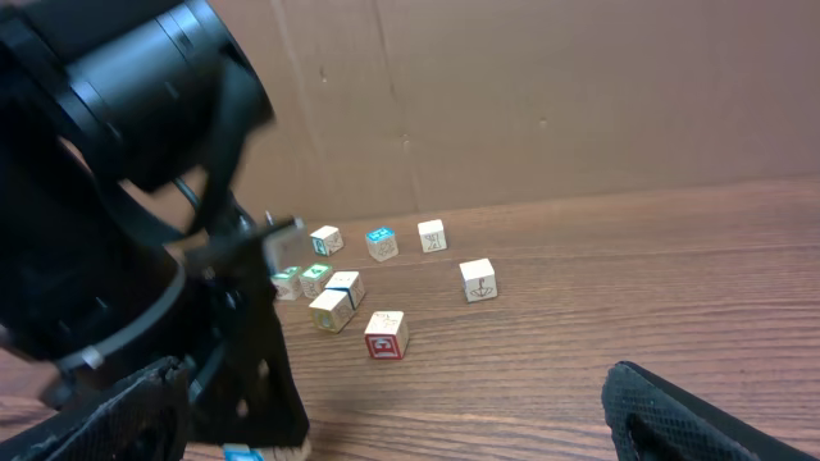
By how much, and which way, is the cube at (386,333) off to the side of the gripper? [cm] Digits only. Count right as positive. -1.9
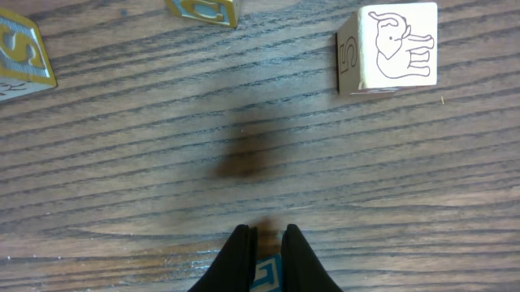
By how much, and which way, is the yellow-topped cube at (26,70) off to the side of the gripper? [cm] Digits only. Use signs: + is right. -9.5
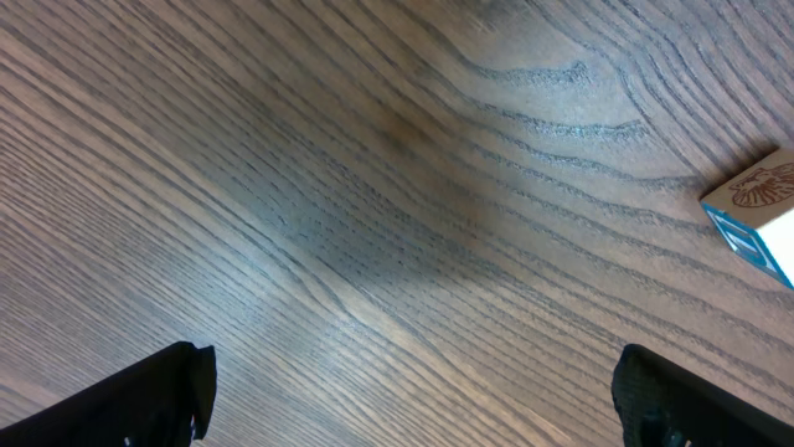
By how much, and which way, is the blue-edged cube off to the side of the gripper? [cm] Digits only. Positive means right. +11.5
